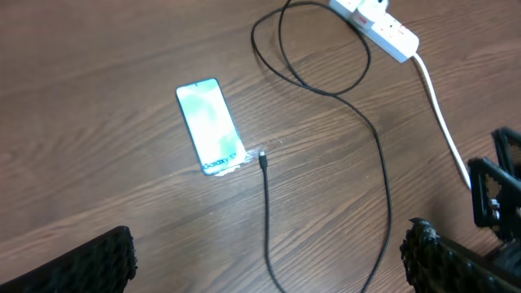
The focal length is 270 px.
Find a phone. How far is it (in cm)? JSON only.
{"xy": [220, 147], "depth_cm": 44.0}
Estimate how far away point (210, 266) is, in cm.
40.6
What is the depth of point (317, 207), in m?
0.458
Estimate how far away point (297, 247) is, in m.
0.437
